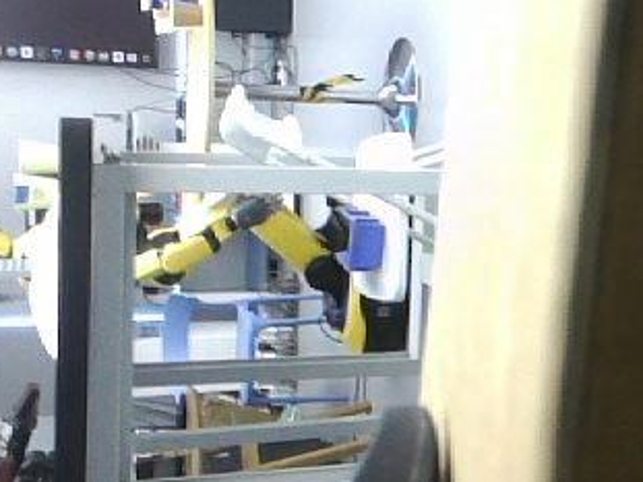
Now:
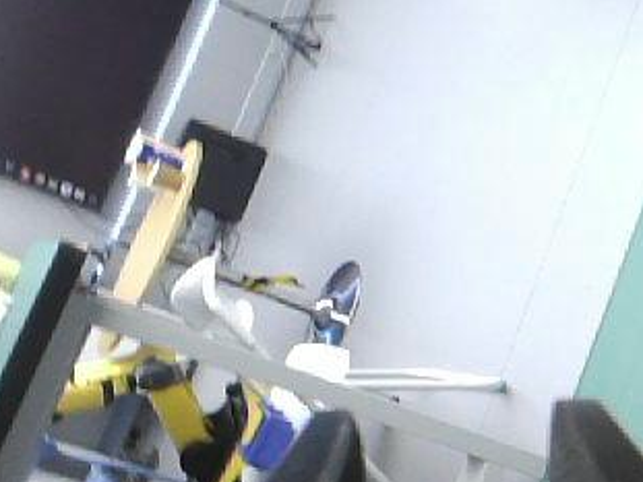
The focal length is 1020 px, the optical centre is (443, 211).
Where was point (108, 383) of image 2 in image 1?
[208, 232]
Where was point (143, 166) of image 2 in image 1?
[161, 10]
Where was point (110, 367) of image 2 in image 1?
[209, 216]
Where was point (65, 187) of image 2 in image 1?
[115, 54]
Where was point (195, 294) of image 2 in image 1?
[236, 126]
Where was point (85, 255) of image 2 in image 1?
[92, 124]
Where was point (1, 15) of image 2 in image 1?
out of view
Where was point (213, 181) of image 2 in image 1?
[248, 0]
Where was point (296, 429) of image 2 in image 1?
[387, 225]
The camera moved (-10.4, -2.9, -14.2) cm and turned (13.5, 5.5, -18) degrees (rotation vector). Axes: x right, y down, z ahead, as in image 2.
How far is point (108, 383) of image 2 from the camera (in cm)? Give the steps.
Match in image 1: (208, 232)
Lens distortion: small
With the camera's turn undone = (208, 232) rotated by (-13.5, -5.5, 18) degrees = (63, 383)
Disparity in x = 63 - 108 = -45 px
Pixels from centre = 63 - 443 = -380 px
Depth = (focal length * move right - pixels from centre * move ahead) / disparity = (1020 * (-10.4) - (-380) * (-14.2)) / (-45) = (-10608 - 5396) / (-45) = -16004 / (-45) = 355.6 cm
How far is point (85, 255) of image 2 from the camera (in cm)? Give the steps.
Match in image 1: (92, 124)
Lens distortion: small
With the camera's turn undone = (92, 124) rotated by (-13.5, -5.5, 18) degrees = (-10, 239)
Disparity in x = -10 - 85 = -95 px
Pixels from centre = -10 - 443 = -453 px
Depth = (focal length * move right - pixels from centre * move ahead) / disparity = (1020 * (-10.4) - (-453) * (-14.2)) / (-95) = (-10608 - 6432.6) / (-95) = -17040.6 / (-95) = 179.4 cm
